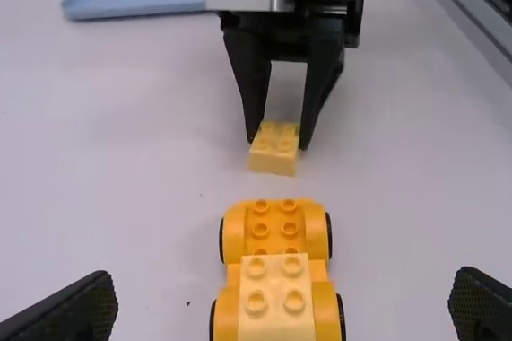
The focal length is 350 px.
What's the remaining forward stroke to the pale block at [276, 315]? The approach depth from the fingertips to the pale block at [276, 315] is about 3.2 centimeters.
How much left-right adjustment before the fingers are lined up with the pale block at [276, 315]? Compared with the fingertips, the pale block at [276, 315] sits off to the side by 0.3 centimeters to the left.
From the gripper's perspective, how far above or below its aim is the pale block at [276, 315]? From the hand camera's perspective, the pale block at [276, 315] is offset from the gripper centerline by 4.9 centimeters down.
